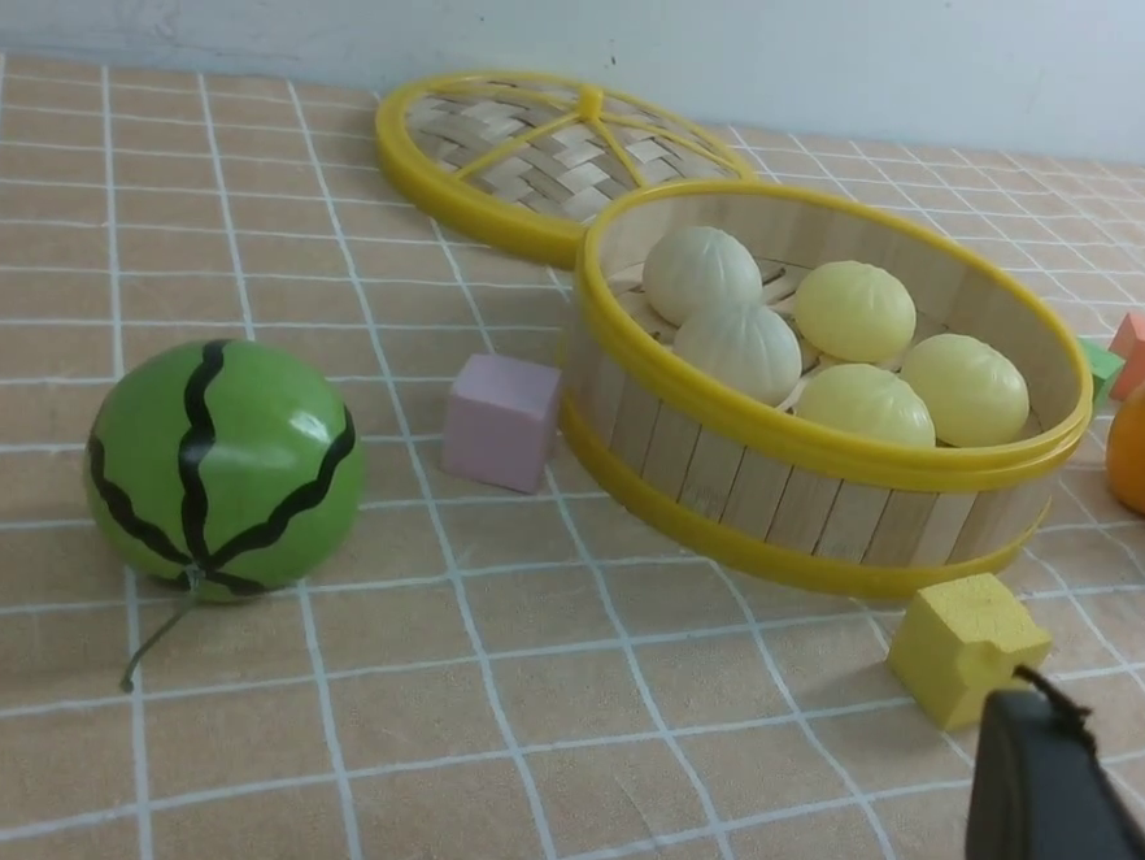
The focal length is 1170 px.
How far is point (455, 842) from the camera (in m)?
0.31
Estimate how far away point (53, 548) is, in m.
0.36
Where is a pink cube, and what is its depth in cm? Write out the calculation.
Pixel: (505, 391)
Opposite edges: (486, 482), (515, 358)
Apparent size = √((515 - 486)² + (482 - 358)²) = 127 px
True size ≈ 4.8 cm
Distance from the camera = focal length × true size / apparent size = 1170 × 4.8 / 127 = 44.2 cm
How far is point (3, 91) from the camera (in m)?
0.59
